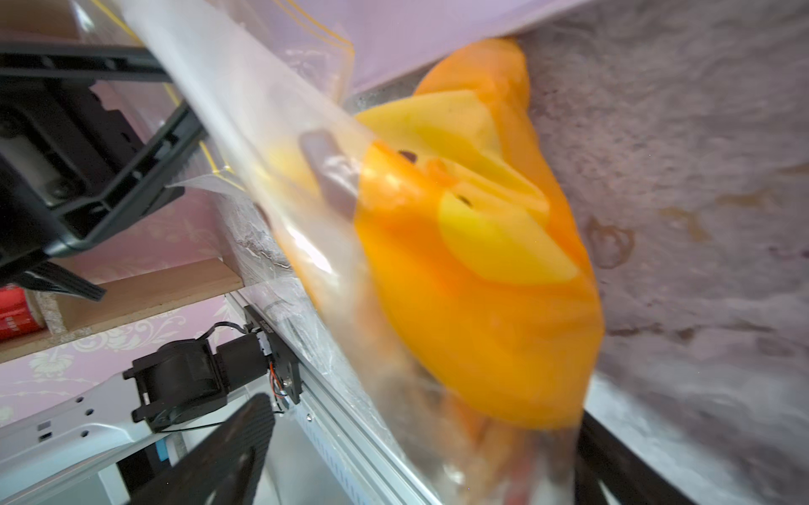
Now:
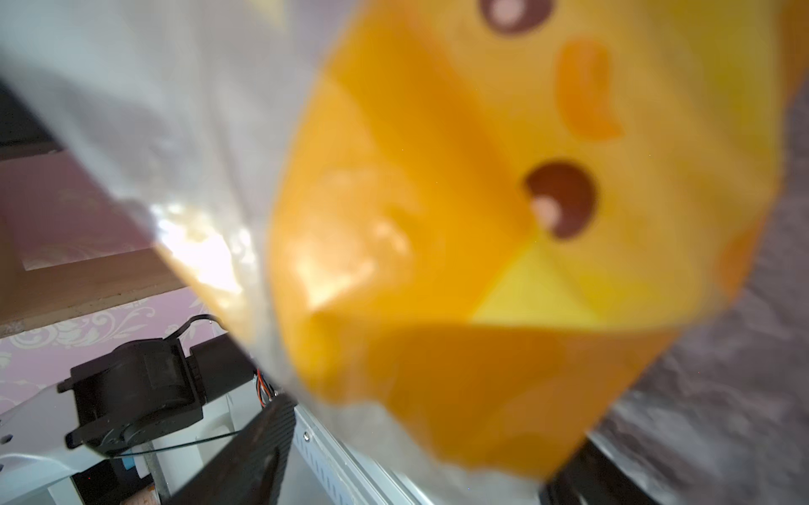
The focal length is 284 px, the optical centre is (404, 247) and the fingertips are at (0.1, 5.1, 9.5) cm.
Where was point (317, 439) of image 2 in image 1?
[317, 418]
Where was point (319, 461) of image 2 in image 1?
[319, 437]
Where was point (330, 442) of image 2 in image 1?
[326, 419]
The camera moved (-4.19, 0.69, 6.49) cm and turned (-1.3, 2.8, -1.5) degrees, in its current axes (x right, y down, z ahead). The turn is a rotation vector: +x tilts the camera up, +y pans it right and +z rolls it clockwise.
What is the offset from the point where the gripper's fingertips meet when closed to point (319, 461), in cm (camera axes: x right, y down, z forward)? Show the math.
In image 1: (319, 437)
Lens distortion: small
With the camera's turn undone = (319, 437) rotated by (1.3, -2.8, 1.5) degrees = (300, 428)
Shift in y = 428 - 461 = -33 px
Pixels from centre = 428 - 247 = 181 px
Depth = (focal length * move down - pixels from centre * move ahead) / shift = (284 * 0.69 - 181 * 6.49) / (-33) = (195.96 - 1174.69) / (-33) = -978.73 / (-33) = 29.7 cm
Right of the camera ≈ -9.0 cm
Down from the camera ≈ 20.9 cm
Offset = (right, down, depth) - fingertips = (-9.0, 20.9, 29.7) - (0.1, 5.1, 9.5) = (-9.1, 15.8, 20.2) cm
Between the fingers? no
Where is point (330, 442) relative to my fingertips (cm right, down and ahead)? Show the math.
In image 1: (326, 419)
Lens distortion: small, but non-square pixels can throw off triangulation
Depth ≈ 26.8 cm
Right of the camera ≈ -7.0 cm
Down from the camera ≈ 17.2 cm
Offset = (right, down, depth) - fingertips = (-7.0, 17.2, 26.8) - (0.1, 5.1, 9.5) = (-7.1, 12.1, 17.3) cm
Between the fingers? no
